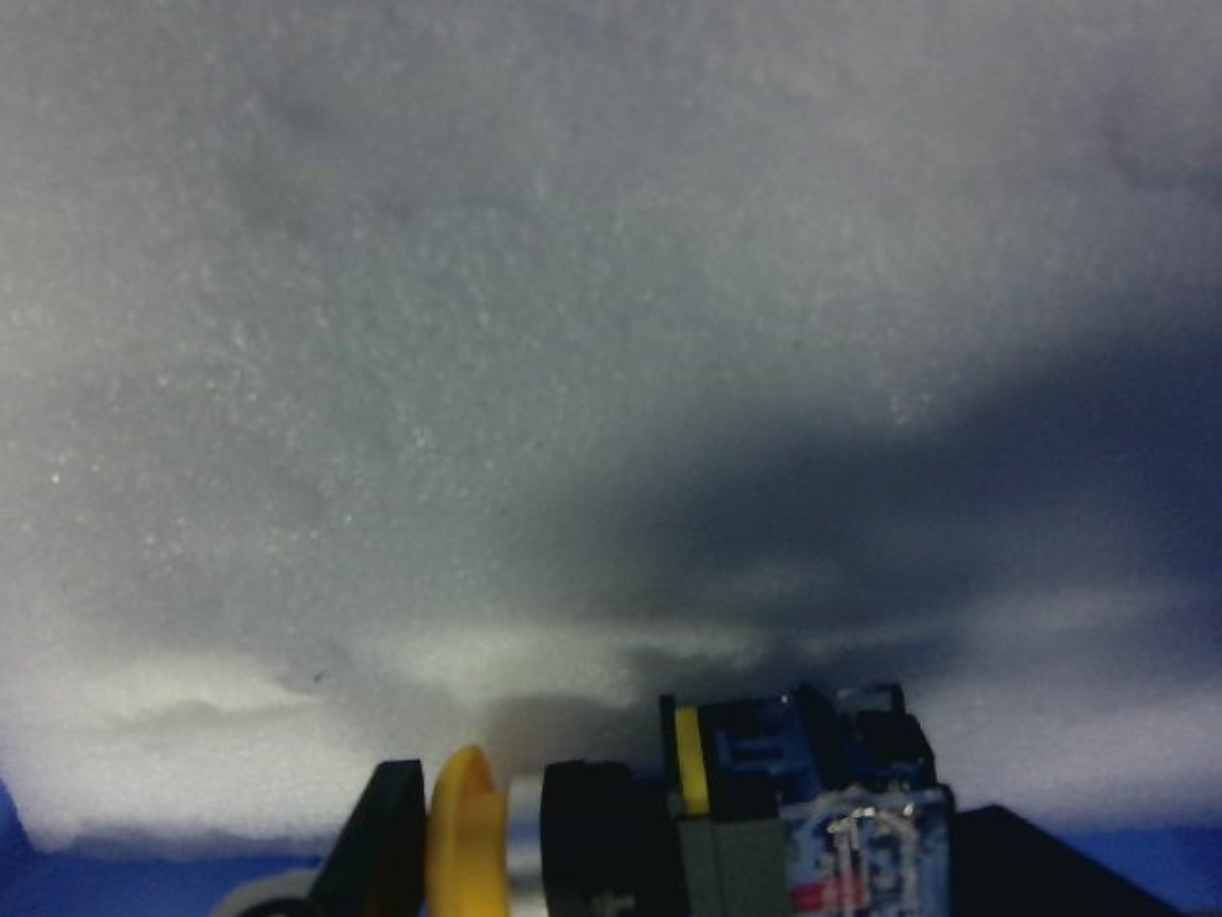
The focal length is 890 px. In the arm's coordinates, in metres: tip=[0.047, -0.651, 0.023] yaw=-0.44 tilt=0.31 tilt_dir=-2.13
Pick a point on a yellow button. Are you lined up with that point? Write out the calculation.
Yellow button: at (716, 839)
Where the gripper would land: (685, 779)
Offset right in the image: about 0.004 m
Offset up in the image: about 0.016 m (as if seen from straight overhead; perspective puts the point's pixel below the landing spot)
Image right, in the arm's axes = (cos(yaw), sin(yaw)) = (cos(-0.44), sin(-0.44)) = (0.905, -0.426)
Image up, in the arm's axes = (-sin(yaw), cos(yaw)) = (0.426, 0.905)
Move = offset right * image right + offset up * image up = 0.004 * (0.905, -0.426) + 0.016 * (0.426, 0.905) = (0.010, 0.013) m
Goal = tip + move = (0.047, -0.651) + (0.010, 0.013) = (0.057, -0.638) m
Length of the move = sqrt(0.010^2 + 0.013^2) = 0.016 m
Lined up (within 0.02 m)? 0.016 < 0.02, so yes
